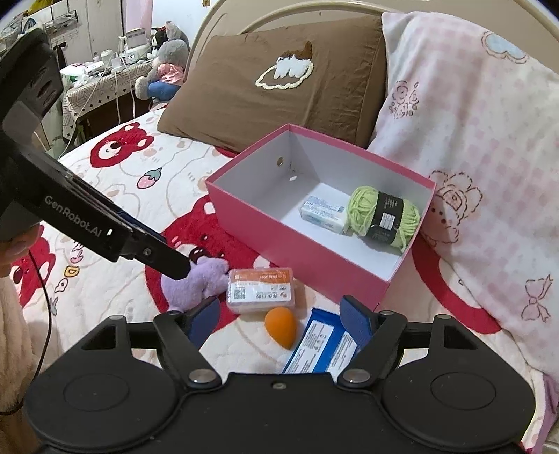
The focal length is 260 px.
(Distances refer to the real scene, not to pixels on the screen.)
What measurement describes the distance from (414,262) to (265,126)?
15.15 inches

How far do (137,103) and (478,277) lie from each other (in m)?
1.489

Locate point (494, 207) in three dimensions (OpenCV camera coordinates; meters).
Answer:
(0.305, -0.049, 0.273)

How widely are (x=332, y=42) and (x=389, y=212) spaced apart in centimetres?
33.5

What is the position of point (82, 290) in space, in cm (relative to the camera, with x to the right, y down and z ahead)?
(-33.7, 8.2, 34.9)

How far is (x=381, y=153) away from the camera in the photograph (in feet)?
1.273

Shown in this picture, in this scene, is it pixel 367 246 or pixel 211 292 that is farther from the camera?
pixel 367 246

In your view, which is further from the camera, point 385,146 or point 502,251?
point 385,146

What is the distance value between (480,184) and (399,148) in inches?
5.50

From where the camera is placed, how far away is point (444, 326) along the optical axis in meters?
0.076

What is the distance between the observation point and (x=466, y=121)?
26.6cm

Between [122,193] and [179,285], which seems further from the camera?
[122,193]

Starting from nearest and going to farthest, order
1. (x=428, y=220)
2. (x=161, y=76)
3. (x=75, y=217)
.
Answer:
(x=75, y=217), (x=428, y=220), (x=161, y=76)

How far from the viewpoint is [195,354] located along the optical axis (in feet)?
0.217

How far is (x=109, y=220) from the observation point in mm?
109

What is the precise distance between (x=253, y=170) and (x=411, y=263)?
11.85 inches

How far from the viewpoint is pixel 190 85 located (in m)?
0.622

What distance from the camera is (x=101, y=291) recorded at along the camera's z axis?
354 millimetres

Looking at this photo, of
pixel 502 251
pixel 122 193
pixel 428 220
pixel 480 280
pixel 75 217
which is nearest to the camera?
pixel 75 217

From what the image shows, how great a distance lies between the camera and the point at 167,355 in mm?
63

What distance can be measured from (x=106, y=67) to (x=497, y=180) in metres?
1.708

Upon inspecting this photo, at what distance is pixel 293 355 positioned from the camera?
29.2 cm

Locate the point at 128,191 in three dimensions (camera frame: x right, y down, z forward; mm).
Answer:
(-351, -120, 528)
